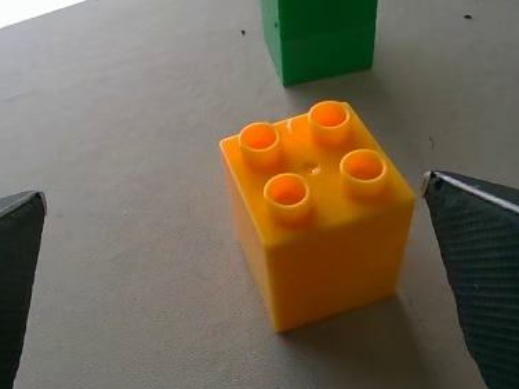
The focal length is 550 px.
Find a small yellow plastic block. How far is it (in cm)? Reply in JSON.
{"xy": [322, 204], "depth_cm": 11.1}
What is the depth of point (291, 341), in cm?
12.8
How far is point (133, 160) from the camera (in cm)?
17.7
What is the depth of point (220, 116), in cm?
18.5
